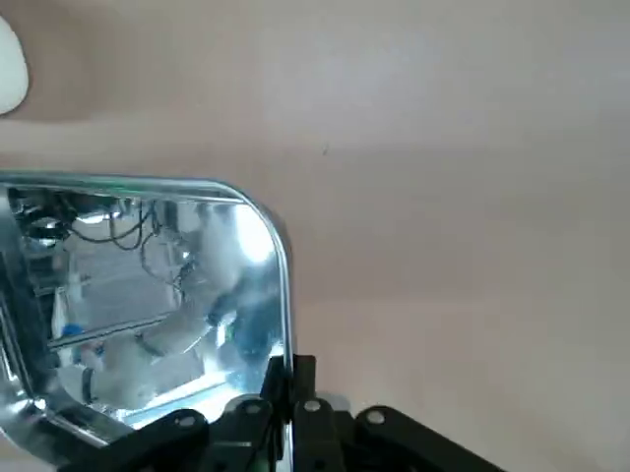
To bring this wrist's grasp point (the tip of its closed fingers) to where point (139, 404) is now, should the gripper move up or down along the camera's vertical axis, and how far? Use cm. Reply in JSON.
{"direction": "down", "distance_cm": 4.5}

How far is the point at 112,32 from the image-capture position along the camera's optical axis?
1.507ft

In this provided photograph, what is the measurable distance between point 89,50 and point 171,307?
16.60 inches

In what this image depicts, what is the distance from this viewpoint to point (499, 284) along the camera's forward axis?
63.2 centimetres

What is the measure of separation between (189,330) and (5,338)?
0.16 m

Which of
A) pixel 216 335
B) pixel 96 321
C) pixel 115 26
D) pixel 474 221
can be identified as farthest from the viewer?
pixel 474 221

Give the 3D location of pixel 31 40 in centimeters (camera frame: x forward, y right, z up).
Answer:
(45.3, -34.1, 23.6)

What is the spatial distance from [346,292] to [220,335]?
1.387 ft

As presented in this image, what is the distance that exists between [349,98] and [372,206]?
154mm

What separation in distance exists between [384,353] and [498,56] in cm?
48.4

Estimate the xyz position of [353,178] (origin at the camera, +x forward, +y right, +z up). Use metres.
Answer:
(0.548, 0.054, 0.085)

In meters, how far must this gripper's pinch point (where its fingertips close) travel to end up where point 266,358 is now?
0.03

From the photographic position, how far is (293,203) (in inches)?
21.65

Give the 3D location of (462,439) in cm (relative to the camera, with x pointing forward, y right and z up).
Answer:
(73.4, 28.3, -39.1)

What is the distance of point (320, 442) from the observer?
87 millimetres

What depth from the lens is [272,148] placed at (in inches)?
20.61

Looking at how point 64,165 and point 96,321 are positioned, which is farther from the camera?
point 64,165

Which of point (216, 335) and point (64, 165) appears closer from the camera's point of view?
point (216, 335)

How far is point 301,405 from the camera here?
4.31 inches

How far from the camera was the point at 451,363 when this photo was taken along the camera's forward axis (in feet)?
2.21

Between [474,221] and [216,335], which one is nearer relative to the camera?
[216,335]

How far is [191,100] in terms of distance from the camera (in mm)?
493

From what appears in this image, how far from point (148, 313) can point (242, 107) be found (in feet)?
1.19

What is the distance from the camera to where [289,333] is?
0.480 ft

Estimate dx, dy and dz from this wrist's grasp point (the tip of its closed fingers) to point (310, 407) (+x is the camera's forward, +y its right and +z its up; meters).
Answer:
(-0.049, 0.007, 0.007)

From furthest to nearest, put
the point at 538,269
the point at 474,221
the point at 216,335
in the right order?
the point at 538,269, the point at 474,221, the point at 216,335

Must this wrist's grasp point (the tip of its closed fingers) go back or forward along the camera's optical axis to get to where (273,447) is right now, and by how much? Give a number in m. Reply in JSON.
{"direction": "back", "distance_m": 0.047}
